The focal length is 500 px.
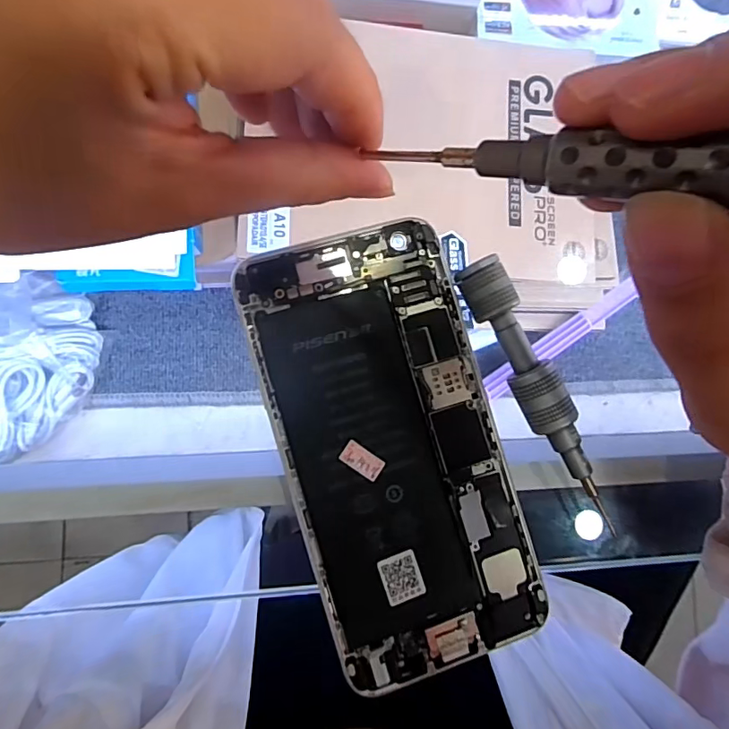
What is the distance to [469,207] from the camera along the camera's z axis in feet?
1.266

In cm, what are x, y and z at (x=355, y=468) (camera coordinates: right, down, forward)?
(-0.3, 3.7, 17.5)

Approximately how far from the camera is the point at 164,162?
95mm

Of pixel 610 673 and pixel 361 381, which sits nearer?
pixel 361 381

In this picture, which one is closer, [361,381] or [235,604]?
[361,381]

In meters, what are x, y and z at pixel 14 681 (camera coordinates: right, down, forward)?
(-0.118, 0.107, 0.167)

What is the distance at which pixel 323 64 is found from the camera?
88 mm

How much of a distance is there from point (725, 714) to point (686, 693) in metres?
0.020

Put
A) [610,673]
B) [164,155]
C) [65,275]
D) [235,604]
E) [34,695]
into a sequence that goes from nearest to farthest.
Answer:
[164,155]
[34,695]
[235,604]
[610,673]
[65,275]

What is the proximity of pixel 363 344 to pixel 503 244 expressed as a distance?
25.2 cm

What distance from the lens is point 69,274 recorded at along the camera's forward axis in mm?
361

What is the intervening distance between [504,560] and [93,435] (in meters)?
0.379

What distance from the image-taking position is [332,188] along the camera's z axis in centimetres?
11.8

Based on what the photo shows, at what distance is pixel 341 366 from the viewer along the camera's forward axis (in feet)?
0.581

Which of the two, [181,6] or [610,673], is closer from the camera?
[181,6]

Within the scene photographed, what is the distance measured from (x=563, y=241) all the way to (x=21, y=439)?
1.500 feet

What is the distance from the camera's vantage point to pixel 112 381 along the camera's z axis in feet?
1.401

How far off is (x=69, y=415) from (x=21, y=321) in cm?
8.6

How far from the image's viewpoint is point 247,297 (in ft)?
0.569

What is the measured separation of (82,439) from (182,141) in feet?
1.328

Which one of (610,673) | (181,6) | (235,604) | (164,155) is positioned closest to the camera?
(181,6)

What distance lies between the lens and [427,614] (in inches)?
6.91

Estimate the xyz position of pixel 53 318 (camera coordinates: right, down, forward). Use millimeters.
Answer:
(-252, -37, 401)
